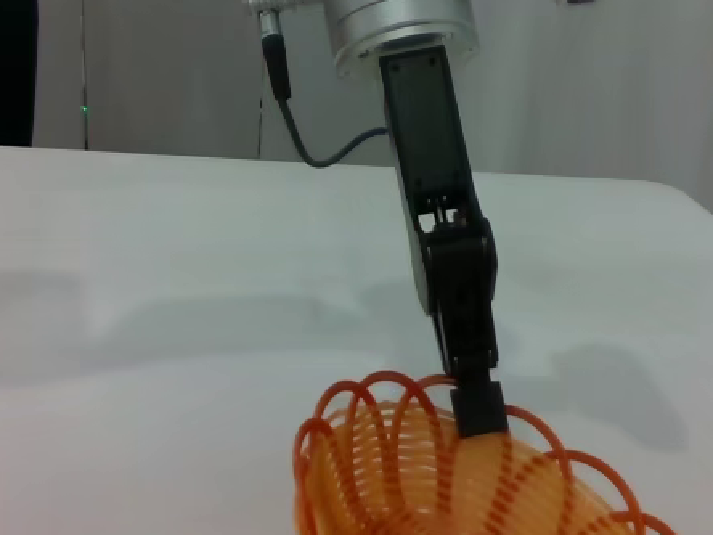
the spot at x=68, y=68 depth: 180.2 centimetres.
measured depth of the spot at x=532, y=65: 136.6 centimetres.
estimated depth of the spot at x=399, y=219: 72.0 centimetres.
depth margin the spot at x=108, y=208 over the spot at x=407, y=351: 12.4 centimetres.
